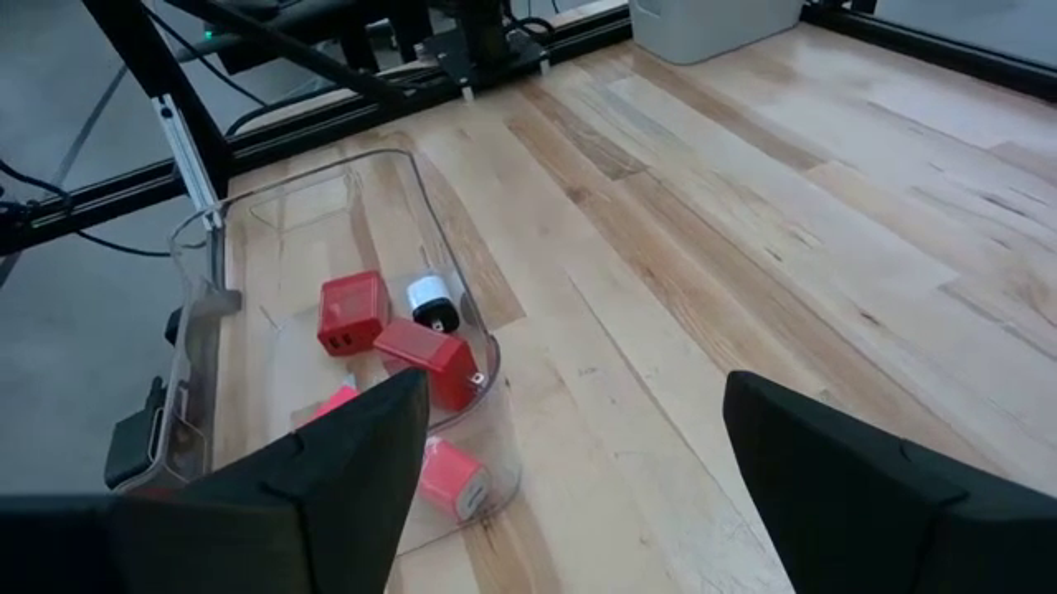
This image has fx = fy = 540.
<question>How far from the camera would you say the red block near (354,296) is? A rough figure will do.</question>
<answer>Approximately 390 millimetres.</answer>
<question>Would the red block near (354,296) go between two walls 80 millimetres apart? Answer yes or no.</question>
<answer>yes</answer>
